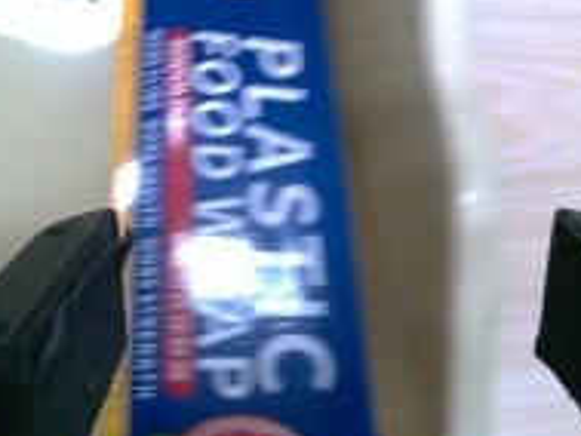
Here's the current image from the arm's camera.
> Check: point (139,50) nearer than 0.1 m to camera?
No
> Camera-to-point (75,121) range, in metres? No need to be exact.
0.25 m
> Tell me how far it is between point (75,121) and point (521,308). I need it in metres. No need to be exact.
0.21 m
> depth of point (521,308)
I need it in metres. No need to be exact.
0.31 m
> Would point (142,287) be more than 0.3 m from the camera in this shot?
No
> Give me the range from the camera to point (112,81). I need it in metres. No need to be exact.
0.25 m
